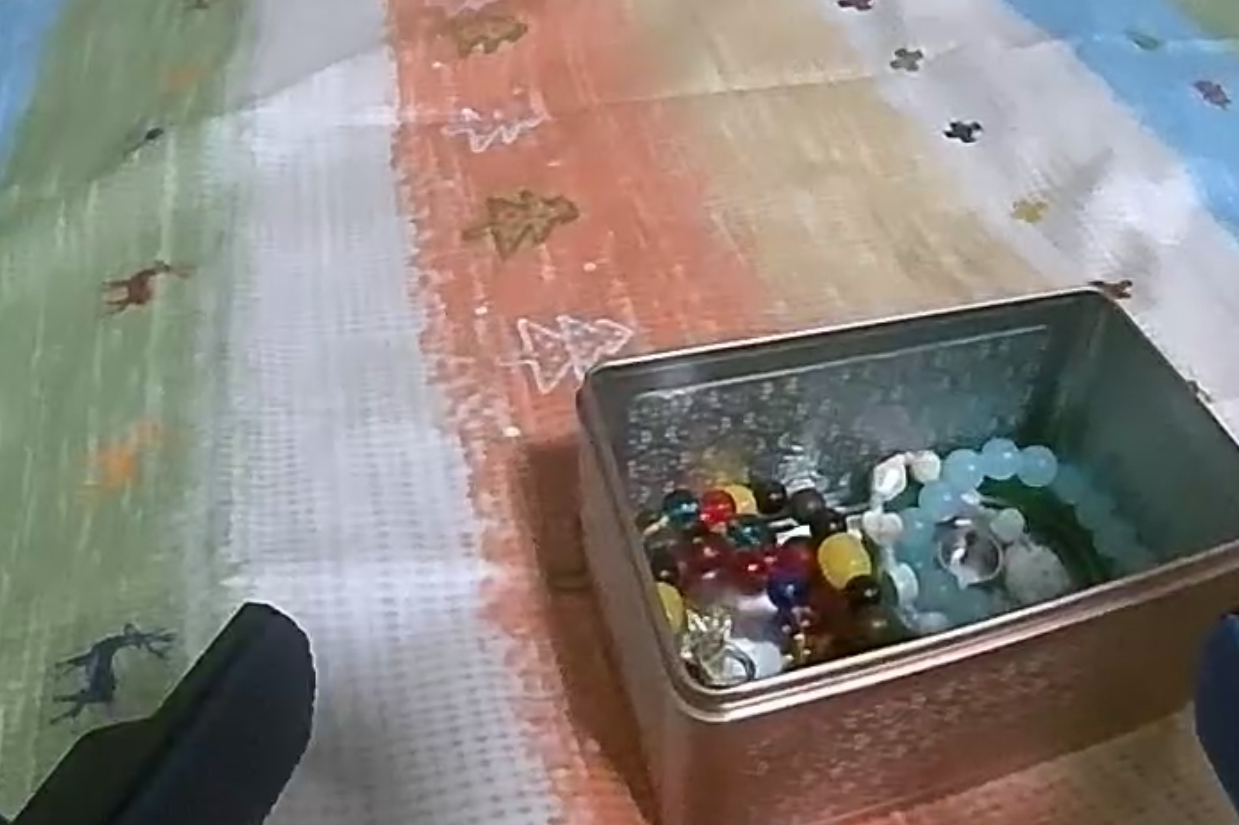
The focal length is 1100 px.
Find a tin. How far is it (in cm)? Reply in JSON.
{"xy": [913, 710], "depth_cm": 20.2}
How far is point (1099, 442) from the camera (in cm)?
28.7
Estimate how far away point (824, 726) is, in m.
0.194
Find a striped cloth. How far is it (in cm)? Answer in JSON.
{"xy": [57, 389], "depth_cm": 30.3}
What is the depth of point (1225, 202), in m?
0.434
